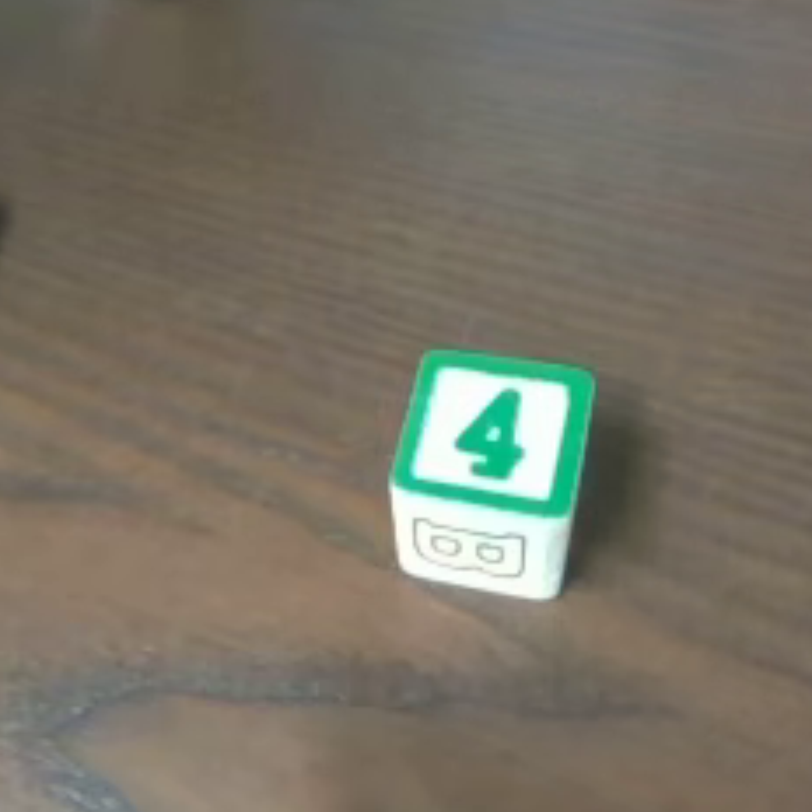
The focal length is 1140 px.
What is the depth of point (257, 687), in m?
0.20
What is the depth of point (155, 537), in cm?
22.3
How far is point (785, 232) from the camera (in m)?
0.24
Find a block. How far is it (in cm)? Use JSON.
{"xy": [491, 449], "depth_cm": 18.7}
